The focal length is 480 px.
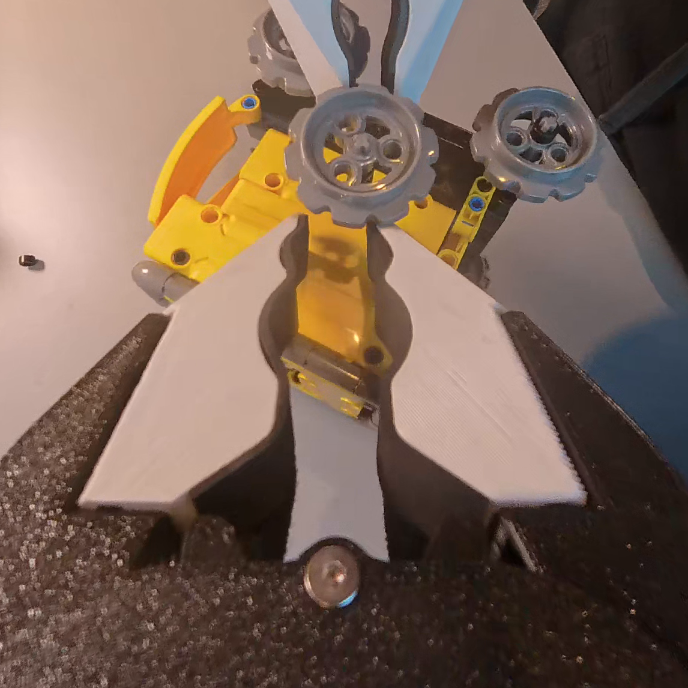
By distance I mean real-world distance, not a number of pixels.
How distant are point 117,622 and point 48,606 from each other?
0.43 inches

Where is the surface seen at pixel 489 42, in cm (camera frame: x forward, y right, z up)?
(28.1, 9.4, 19.5)

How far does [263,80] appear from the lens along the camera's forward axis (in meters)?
0.168

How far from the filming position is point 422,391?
8.1 centimetres

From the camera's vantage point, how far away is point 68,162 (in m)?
0.265

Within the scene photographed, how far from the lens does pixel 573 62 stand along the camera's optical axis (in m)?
0.286

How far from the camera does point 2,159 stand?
26.4cm

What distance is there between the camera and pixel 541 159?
139 millimetres

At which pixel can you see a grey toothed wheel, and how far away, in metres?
[360,155], 0.120 metres

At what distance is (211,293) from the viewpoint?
0.101 m

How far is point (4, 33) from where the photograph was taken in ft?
0.901

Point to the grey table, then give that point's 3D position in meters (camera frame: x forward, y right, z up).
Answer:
[51, 67], at (0.273, -0.178, 0.171)

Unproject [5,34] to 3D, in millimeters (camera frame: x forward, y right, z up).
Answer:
(275, -211, 195)
